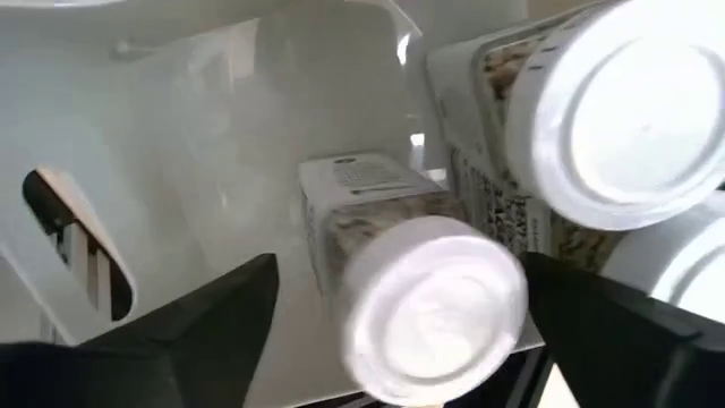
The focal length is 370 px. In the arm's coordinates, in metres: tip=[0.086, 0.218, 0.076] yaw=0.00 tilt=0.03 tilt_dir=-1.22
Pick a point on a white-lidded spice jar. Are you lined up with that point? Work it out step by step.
White-lidded spice jar: pixel (436, 306)
Going straight down, the gripper lands at: (403, 268)
Offset right in the picture: about 0.004 m
Offset up in the picture: about 0.009 m (measured in the arm's xy plane; from this camera angle, the point appears below the landing spot)
Picture right, in the arm's axes = (cos(yaw), sin(yaw)) = (cos(0.00), sin(0.00)) = (1.000, 0.000)
Picture up, in the arm's axes = (-sin(yaw), cos(yaw)) = (0.000, 1.000)
Move = offset right * picture right + offset up * picture up = 0.004 * (1.000, 0.000) + 0.009 * (0.000, 1.000) = (0.004, 0.009) m
Goal = tip + move = (0.086, 0.218) + (0.004, 0.009) = (0.090, 0.227) m
Distance to move = sqrt(0.004^2 + 0.009^2) = 0.010 m
Lined up (within 0.02 m)? 0.010 < 0.02, so yes
